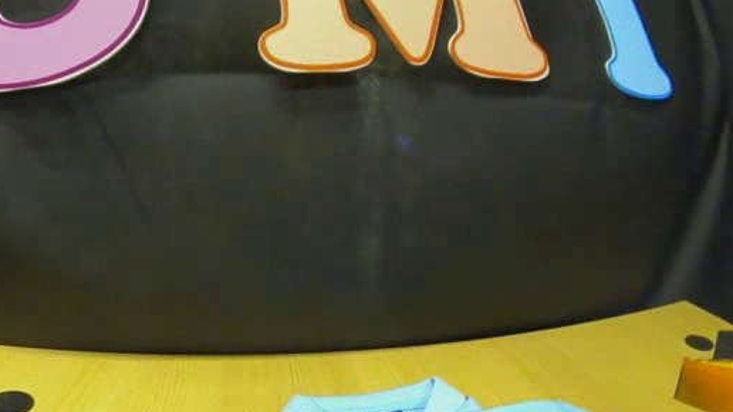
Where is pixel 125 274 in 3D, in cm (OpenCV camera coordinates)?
(-23.3, 7.7, 39.4)

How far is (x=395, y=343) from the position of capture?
1.627ft

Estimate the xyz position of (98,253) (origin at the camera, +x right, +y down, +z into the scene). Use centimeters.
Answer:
(-25.7, 5.1, 38.2)

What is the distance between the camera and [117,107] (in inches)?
14.39

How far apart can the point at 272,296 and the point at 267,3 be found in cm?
32.7

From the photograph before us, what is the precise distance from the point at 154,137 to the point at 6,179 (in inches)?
6.39

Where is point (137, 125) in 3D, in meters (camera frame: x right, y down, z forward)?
(-0.205, -0.089, 0.375)

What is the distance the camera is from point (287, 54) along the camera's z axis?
405 millimetres

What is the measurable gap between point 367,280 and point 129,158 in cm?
27.5

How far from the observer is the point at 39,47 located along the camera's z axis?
0.326m

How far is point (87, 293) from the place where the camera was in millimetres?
385

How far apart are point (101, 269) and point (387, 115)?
334mm

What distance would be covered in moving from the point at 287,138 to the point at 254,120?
1.42 inches

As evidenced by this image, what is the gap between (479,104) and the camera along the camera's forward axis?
1.547ft

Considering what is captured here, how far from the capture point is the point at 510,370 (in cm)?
44.9

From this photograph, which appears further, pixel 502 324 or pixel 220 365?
pixel 502 324

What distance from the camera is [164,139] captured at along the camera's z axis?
0.385 m

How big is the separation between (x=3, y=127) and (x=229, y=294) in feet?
0.993

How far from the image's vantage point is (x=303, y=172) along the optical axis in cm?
43.0

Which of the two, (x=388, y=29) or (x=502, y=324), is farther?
(x=502, y=324)
